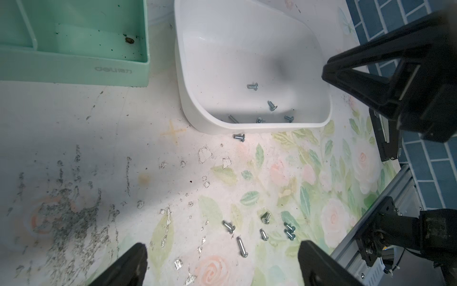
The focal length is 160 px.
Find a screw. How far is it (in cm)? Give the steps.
Location: (243, 252)
Edges: (236, 237), (245, 256)
Size in pixels = sqrt((245 - 236)**2 + (256 - 237)**2) = 21 px
Real size ~ 2.8 cm
Depth = focal length * real size / size in pixels = 160 * 2.8 / 21 = 21.3 cm
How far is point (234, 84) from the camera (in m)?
0.258
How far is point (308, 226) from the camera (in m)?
0.293
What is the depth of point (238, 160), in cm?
24.6
